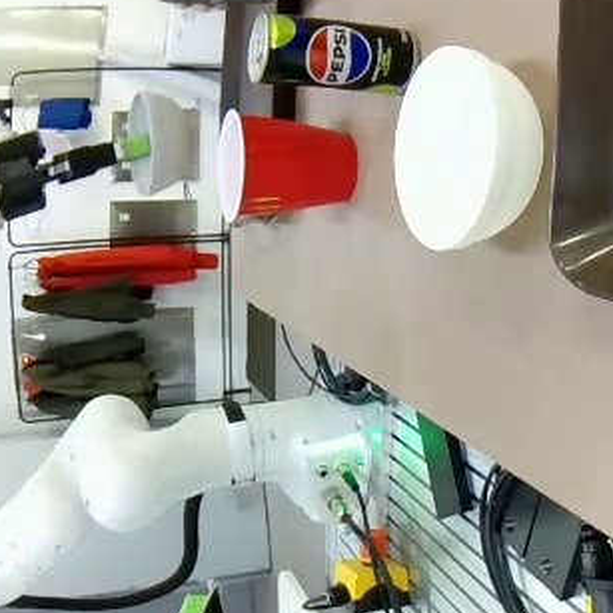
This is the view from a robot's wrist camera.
How far back from the lens is the white bowl at pixel (470, 126)? Close to 34.8 cm.
Work out how long the red cup is. Roughly 11.9 cm at its longest.
Where along the depth axis is the red cup, counting from the camera? 56.1 cm or so.
